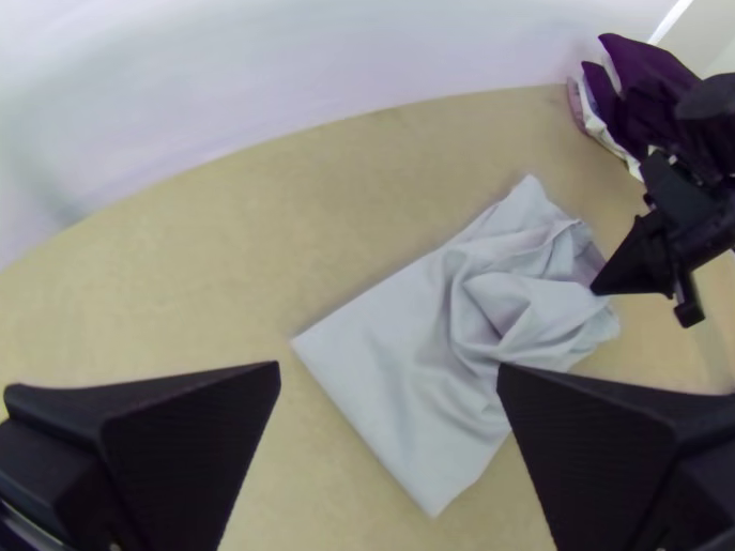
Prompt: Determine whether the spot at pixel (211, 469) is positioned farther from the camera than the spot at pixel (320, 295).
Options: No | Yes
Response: No

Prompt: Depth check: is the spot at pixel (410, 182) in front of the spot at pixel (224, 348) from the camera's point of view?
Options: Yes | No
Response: No

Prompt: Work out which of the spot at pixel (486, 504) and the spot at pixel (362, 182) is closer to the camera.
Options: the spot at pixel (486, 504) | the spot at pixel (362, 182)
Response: the spot at pixel (486, 504)

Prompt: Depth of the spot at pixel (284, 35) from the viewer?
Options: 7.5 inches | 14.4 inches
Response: 14.4 inches

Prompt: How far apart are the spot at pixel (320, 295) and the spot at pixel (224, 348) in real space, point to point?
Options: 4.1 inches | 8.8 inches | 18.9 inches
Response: 4.1 inches

